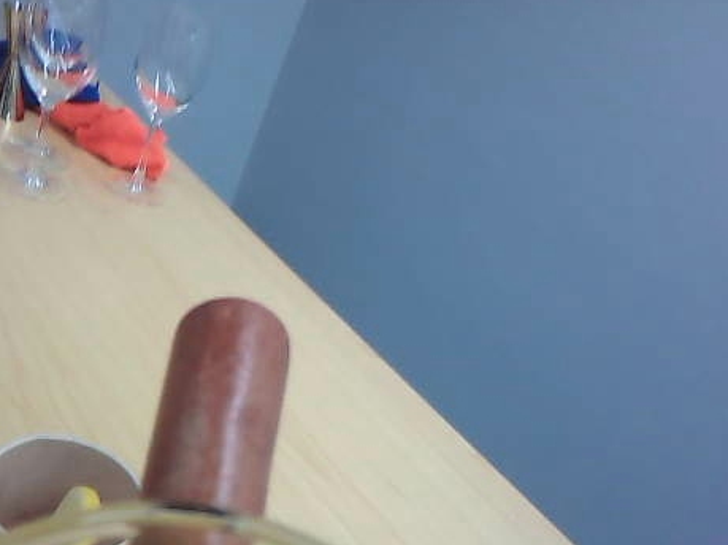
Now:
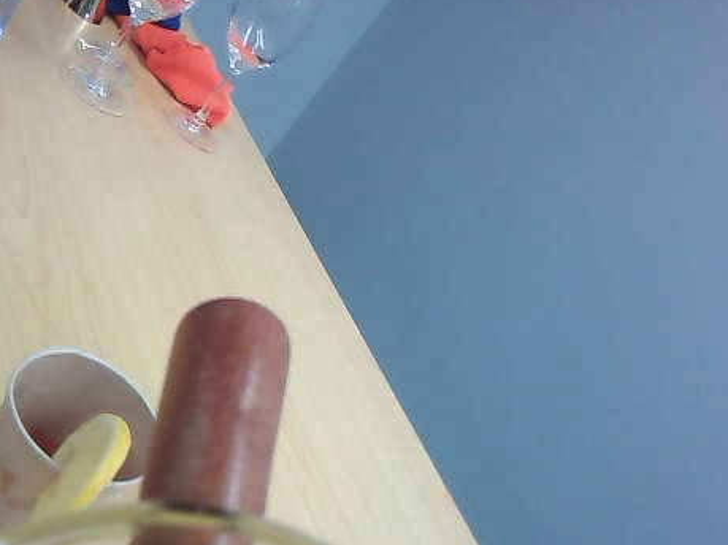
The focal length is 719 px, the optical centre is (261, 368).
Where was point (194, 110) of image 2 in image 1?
[131, 170]
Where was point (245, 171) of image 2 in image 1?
[198, 211]
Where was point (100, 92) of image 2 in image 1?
[37, 183]
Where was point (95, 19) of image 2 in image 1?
[17, 117]
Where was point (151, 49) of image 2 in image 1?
[77, 127]
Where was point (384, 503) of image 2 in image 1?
[415, 486]
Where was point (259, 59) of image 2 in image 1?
[175, 102]
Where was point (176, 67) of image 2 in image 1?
[104, 135]
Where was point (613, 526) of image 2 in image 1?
[685, 437]
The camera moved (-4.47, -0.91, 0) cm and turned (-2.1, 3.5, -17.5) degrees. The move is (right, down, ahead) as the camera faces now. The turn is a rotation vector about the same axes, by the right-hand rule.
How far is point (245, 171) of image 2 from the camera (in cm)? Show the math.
Match in image 1: (198, 211)
Lens distortion: small
Without the rotation = (198, 211) rotated by (2.1, -3.5, 17.5) degrees = (208, 164)
Shift in x = 208 - 245 = -37 px
Pixels from centre = 208 - 261 = -53 px
Depth = (focal length * move right - pixels from centre * move ahead) / shift = (719 * (-4.47) - (-53) * 0) / (-37) = (-3213.93 - 0) / (-37) = -3213.93 / (-37) = 86.9 cm
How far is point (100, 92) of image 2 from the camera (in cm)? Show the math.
Match in image 1: (37, 183)
Lens distortion: small
Without the rotation = (37, 183) rotated by (2.1, -3.5, 17.5) degrees = (58, 84)
Shift in x = 58 - 100 = -42 px
Pixels from centre = 58 - 261 = -203 px
Depth = (focal length * move right - pixels from centre * move ahead) / shift = (719 * (-4.47) - (-203) * 0) / (-42) = (-3213.93 - 0) / (-42) = -3213.93 / (-42) = 76.5 cm
